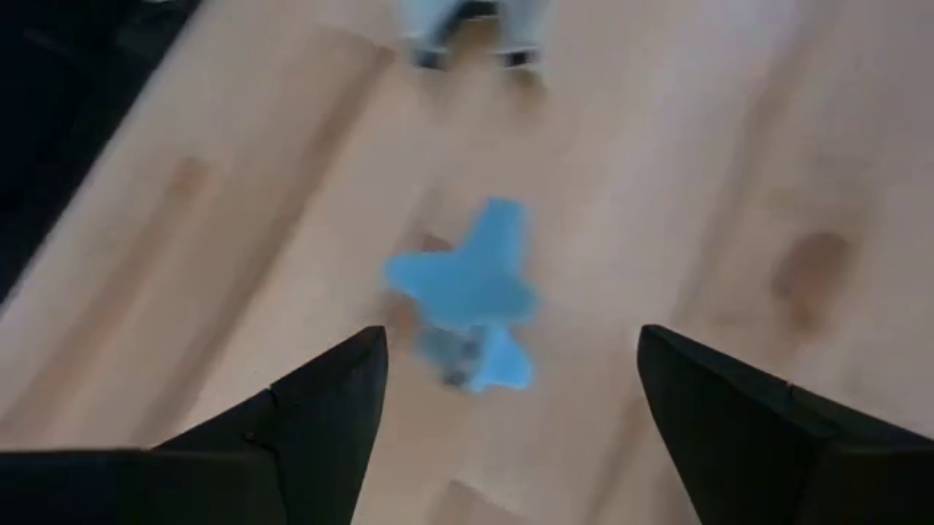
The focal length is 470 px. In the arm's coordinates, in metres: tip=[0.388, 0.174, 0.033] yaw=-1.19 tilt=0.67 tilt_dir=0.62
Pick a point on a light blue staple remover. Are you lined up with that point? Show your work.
Light blue staple remover: pixel (464, 305)
Spot straight below the gripper: (534, 357)
Error right in the image ≈ -0.013 m
Error up in the image ≈ 0.008 m
Image right, in the arm's axes = (cos(yaw), sin(yaw)) = (cos(-1.19), sin(-1.19)) = (0.372, -0.928)
Image up, in the arm's axes = (-sin(yaw), cos(yaw)) = (0.928, 0.372)
Move = error right × image right + error up × image up = -0.013 × (0.372, -0.928) + 0.008 × (0.928, 0.372) = (0.003, 0.015) m
Target = tip + move = (0.388, 0.174) + (0.003, 0.015) = (0.391, 0.189) m
Length of the move = √(0.003² + 0.015²) = 0.015 m
Lined up (within 0.02 m)? 0.015 < 0.02, so yes
